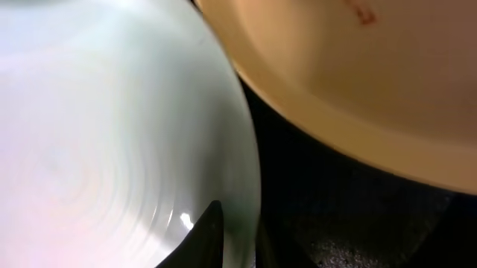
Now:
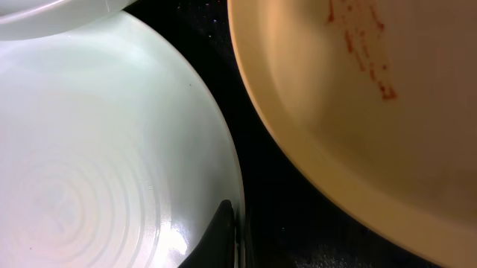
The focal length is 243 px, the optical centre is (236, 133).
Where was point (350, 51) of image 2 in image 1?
out of view
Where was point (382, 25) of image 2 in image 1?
out of view
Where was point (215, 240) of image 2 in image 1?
on the gripper
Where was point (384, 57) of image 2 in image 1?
out of view
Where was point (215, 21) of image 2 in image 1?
out of view
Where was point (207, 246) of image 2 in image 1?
on the gripper
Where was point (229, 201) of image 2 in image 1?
on the gripper
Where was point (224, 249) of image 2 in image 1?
on the gripper
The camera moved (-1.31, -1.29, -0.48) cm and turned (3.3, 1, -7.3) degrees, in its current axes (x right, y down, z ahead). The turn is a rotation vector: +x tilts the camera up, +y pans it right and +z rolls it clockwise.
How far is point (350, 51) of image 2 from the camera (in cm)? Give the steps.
Same point in image 1: out of view, so can't triangulate
Depth by eye ≈ 8.7 cm
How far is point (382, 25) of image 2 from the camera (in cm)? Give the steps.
Same point in image 1: out of view, so can't triangulate
Depth by eye ≈ 8.6 cm
